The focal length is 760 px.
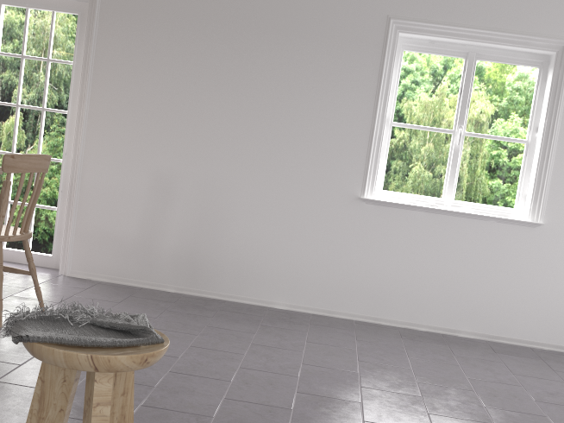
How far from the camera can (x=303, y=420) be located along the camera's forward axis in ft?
10.3

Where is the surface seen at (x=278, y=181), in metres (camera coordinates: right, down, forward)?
(-0.02, -0.21, 5.34)

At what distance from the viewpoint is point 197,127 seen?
5362mm

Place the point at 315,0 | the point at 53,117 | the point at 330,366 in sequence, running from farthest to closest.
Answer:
the point at 53,117 > the point at 315,0 > the point at 330,366

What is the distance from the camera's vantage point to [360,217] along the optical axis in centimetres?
532

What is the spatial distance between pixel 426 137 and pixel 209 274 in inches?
71.8

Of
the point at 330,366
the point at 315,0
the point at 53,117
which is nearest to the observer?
the point at 330,366

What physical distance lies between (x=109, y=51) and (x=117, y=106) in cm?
39

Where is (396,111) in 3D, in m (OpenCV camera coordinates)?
(0.81, -0.71, 5.46)

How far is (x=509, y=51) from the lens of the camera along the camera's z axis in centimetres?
535

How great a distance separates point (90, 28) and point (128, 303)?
198 cm

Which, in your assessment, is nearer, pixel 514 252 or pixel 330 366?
pixel 330 366

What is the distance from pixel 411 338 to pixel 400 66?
1900 mm

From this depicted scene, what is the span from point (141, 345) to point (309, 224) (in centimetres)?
320

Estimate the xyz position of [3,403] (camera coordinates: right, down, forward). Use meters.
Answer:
(-1.06, 0.73, 2.87)

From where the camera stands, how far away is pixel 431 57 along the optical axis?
17.8ft

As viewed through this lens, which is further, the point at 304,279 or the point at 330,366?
the point at 304,279

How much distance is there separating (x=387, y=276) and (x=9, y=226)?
101 inches

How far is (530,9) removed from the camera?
203 inches

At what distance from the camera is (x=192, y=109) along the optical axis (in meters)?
5.36

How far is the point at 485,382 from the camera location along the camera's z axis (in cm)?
416

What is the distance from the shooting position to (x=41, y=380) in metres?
2.24
